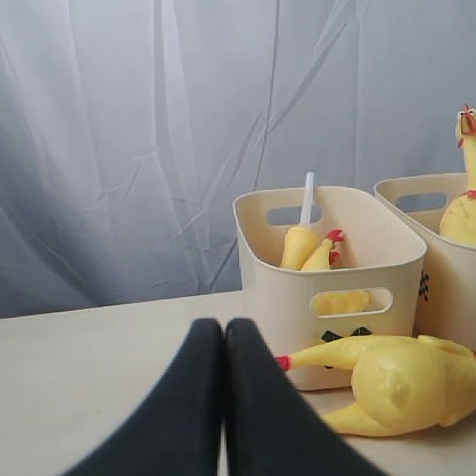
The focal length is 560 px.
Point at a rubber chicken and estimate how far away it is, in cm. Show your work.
Location: (415, 384)
Opposite edges: (393, 336), (393, 435)
Span in the image = 435 − 336 = 99 px
Physical span ≈ 8.5 cm
Depth = focal length × physical span ÷ span in the image = 560 × 8.5 ÷ 99 = 48.1 cm
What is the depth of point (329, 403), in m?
0.56
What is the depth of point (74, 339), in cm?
69.1
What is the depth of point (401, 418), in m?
0.48
